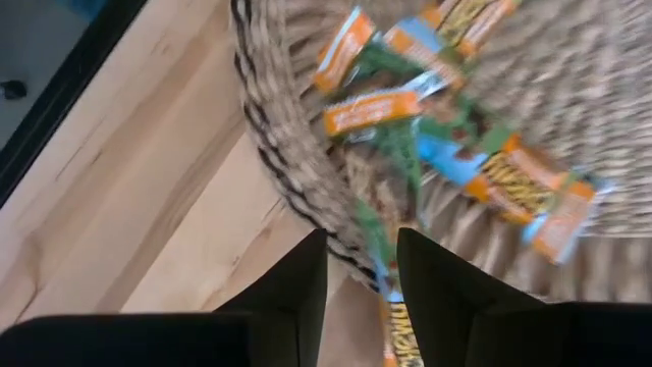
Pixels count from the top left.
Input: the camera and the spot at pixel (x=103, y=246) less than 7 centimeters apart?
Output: Nope
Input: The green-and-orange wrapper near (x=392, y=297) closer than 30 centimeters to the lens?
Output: Yep
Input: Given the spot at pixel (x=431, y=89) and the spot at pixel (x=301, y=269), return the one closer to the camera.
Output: The spot at pixel (x=301, y=269)
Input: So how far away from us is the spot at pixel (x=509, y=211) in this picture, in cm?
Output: Roughly 14.7 centimeters
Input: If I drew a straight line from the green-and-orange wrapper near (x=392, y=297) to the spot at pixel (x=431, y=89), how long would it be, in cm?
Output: Roughly 9.3 centimeters
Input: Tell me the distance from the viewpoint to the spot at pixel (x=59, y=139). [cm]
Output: Roughly 18.4 centimeters
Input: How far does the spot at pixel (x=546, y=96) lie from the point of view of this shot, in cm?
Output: Roughly 16.0 centimeters
